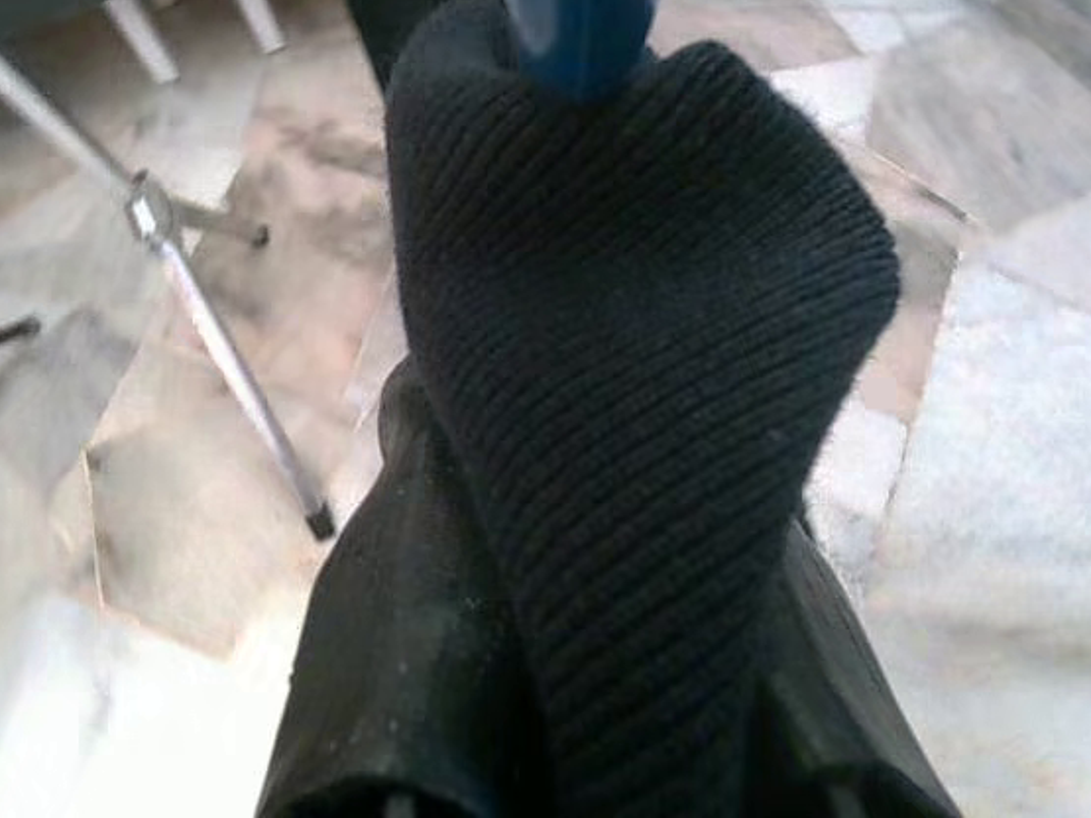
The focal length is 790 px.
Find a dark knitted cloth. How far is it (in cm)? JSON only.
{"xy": [651, 276], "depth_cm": 6.0}
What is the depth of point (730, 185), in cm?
6.2
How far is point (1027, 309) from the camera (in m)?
0.823
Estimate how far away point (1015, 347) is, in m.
0.804
